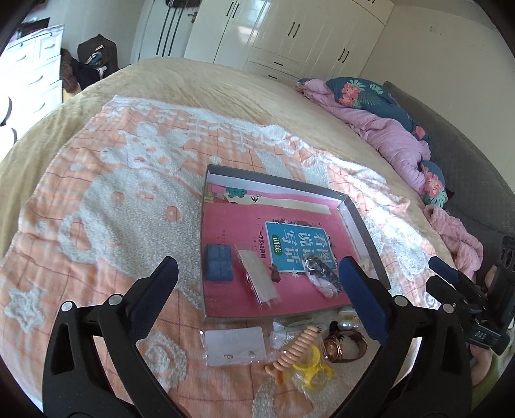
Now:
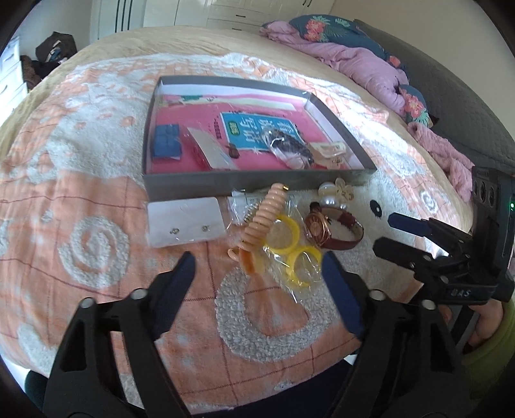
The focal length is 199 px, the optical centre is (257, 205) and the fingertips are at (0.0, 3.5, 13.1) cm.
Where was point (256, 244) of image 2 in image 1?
[288, 367]
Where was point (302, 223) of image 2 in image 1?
[322, 348]
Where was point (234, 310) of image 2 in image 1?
[265, 406]
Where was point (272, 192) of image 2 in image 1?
[307, 332]
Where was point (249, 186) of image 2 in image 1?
[287, 318]
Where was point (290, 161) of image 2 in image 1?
[322, 289]
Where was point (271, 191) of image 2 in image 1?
[306, 331]
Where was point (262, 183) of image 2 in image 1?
[298, 317]
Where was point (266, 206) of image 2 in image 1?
[301, 343]
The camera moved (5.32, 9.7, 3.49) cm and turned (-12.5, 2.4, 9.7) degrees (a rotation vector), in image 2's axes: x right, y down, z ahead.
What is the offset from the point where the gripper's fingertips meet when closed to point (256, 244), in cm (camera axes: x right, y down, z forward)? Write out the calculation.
Match in image 1: (288, 367)
Lens distortion: too large to triangulate
Estimated depth: about 16.1 cm
Right of the camera = (x - centre x) * depth / focal length = (256 - 257) * 16.1 / 199 = -0.1 cm
Down from the camera = (y - centre y) * depth / focal length = (244 - 205) * 16.1 / 199 = 3.2 cm
Offset = (right, down, depth) - fingertips = (-0.1, 3.2, 16.1) - (0.0, 3.5, 13.1) = (-0.1, -0.3, 3.0) cm
Would the fingertips close on that exact spot? no
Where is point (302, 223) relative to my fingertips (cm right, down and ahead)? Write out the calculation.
Match in image 1: (322, 348)
Lens distortion: too large to triangulate
Estimated depth: about 18.5 cm
Right of the camera: about 4.3 cm
Down from the camera: about 1.8 cm
Offset = (right, down, depth) - fingertips = (4.3, 1.8, 18.5) - (0.0, 3.5, 13.1) = (4.3, -1.7, 5.4) cm
Would the fingertips close on that exact spot? no
